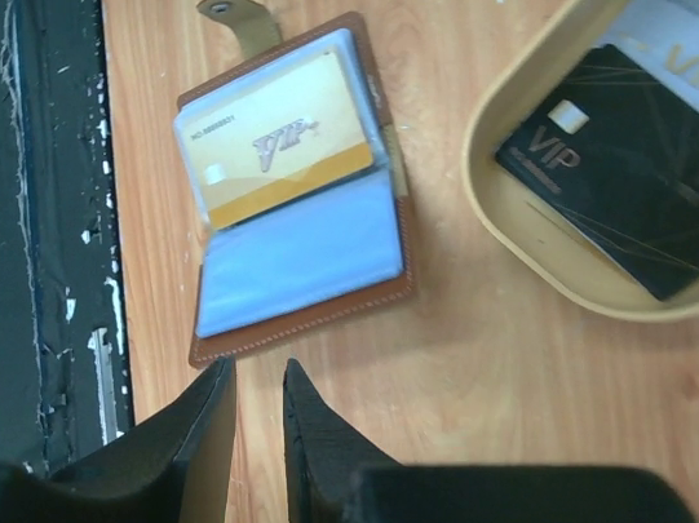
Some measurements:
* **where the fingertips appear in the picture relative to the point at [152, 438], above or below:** Above
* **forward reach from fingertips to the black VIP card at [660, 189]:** 8 cm
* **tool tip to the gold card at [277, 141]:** 14 cm
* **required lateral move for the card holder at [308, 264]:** Right
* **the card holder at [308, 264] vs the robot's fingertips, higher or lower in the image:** Higher
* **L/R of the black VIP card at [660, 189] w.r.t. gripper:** Right
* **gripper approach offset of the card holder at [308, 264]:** 8 cm
